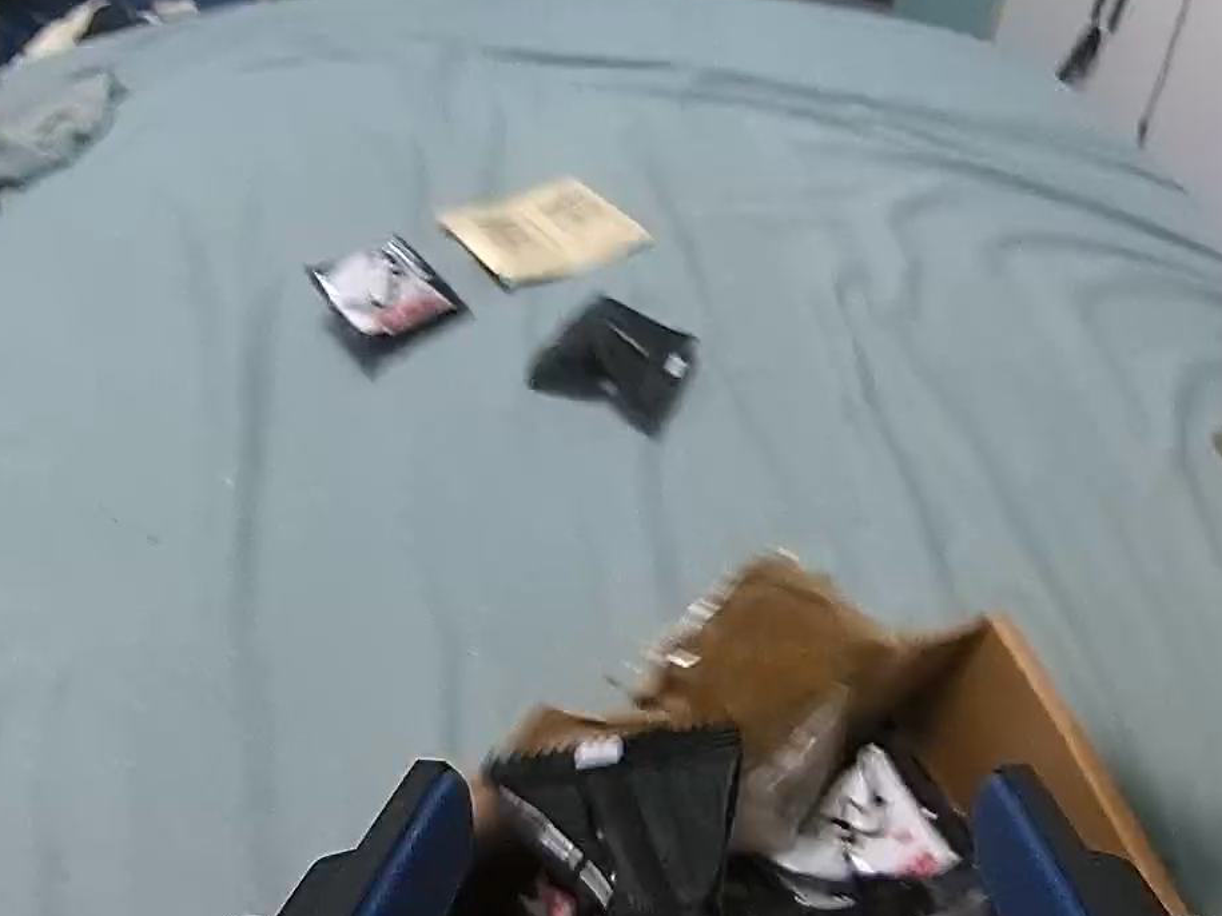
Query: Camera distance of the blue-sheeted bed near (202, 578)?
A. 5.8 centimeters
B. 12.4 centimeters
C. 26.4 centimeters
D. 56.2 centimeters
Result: C. 26.4 centimeters
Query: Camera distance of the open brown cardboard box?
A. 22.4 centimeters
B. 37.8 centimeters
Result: A. 22.4 centimeters
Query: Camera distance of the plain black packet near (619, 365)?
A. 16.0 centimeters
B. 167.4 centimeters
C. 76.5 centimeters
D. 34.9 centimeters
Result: D. 34.9 centimeters
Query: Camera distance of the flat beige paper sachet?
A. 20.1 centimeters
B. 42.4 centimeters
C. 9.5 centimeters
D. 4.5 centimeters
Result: B. 42.4 centimeters
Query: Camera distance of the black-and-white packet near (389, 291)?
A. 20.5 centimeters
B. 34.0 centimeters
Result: B. 34.0 centimeters
